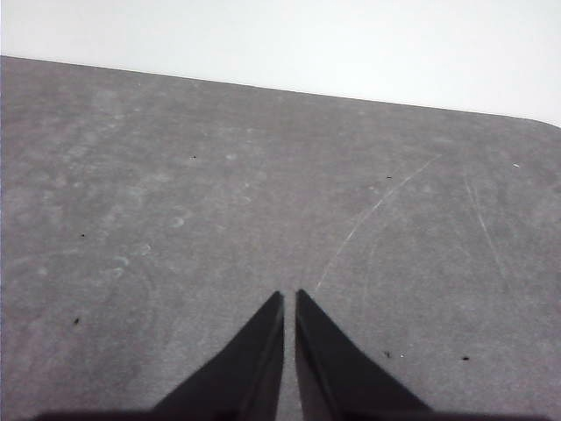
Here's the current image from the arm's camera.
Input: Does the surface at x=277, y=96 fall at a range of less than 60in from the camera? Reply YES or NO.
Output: YES
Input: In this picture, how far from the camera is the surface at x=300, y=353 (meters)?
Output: 0.106m
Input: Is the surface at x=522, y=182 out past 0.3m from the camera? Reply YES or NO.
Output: YES
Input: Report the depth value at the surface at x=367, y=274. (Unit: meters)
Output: 0.317m
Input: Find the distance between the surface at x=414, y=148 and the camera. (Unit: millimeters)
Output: 545mm
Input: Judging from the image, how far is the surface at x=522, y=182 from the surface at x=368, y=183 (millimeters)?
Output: 205mm
